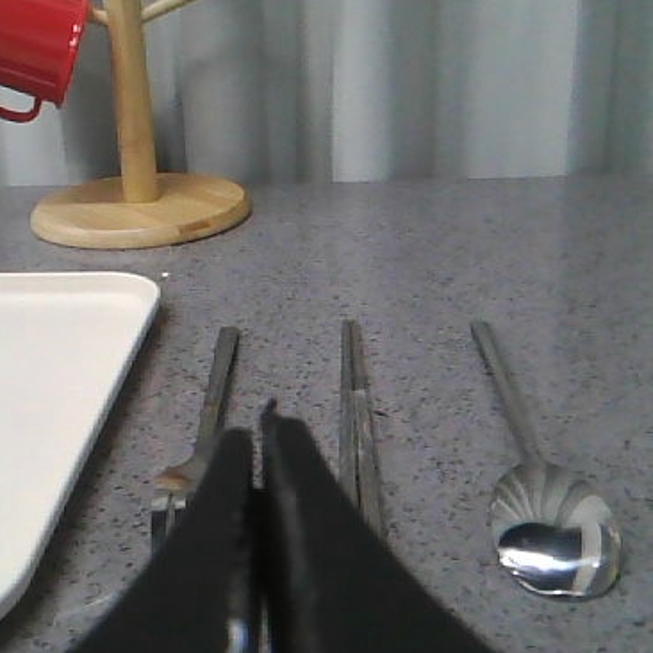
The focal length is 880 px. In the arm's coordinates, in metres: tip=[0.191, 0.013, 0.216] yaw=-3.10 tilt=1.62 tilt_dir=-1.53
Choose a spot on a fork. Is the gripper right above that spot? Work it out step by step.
Fork: at (175, 484)
Where the gripper would land: below the picture
Gap right in the picture: about -0.035 m
Gap up in the picture: about 0.145 m
Picture right, in the arm's axes = (cos(yaw), sin(yaw)) = (cos(-3.10), sin(-3.10)) = (-0.999, -0.042)
Picture up, in the arm's axes = (-sin(yaw), cos(yaw)) = (0.042, -0.999)
Move = gap right * picture right + gap up * picture up = -0.035 * (-0.999, -0.042) + 0.145 * (0.042, -0.999) = (0.041, -0.143) m
Target = tip + move = (0.191, 0.013) + (0.041, -0.143) = (0.232, -0.130) m
Distance to move = sqrt(0.041^2 + (-0.143)^2) = 0.149 m
Lined up (within 0.02 m)? 0.149 >= 0.02, so no
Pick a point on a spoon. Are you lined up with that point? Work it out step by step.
Spoon: at (557, 536)
Where the gripper would land: below the picture
Gap right in the picture: about 0.079 m
Gap up in the picture: about 0.123 m
Picture right, in the arm's axes = (cos(yaw), sin(yaw)) = (cos(-3.10), sin(-3.10)) = (-0.999, -0.042)
Picture up, in the arm's axes = (-sin(yaw), cos(yaw)) = (0.042, -0.999)
Move = gap right * picture right + gap up * picture up = 0.079 * (-0.999, -0.042) + 0.123 * (0.042, -0.999) = (-0.074, -0.126) m
Target = tip + move = (0.191, 0.013) + (-0.074, -0.126) = (0.117, -0.113) m
Distance to move = sqrt((-0.074)^2 + (-0.126)^2) = 0.146 m
Lined up (within 0.02 m)? 0.146 >= 0.02, so no
